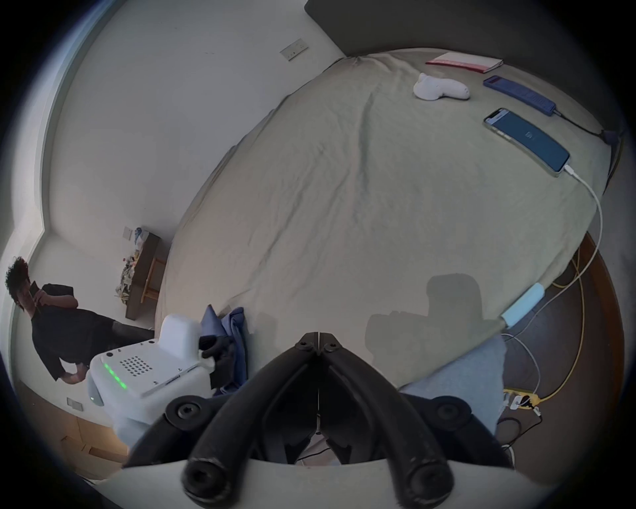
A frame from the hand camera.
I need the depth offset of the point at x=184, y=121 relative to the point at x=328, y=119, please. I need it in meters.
0.429 meters.
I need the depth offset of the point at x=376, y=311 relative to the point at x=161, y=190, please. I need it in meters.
-0.980 meters.
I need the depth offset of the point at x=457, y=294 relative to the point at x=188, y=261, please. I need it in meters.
-0.556 meters.
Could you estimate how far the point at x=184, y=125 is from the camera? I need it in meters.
0.882 meters.
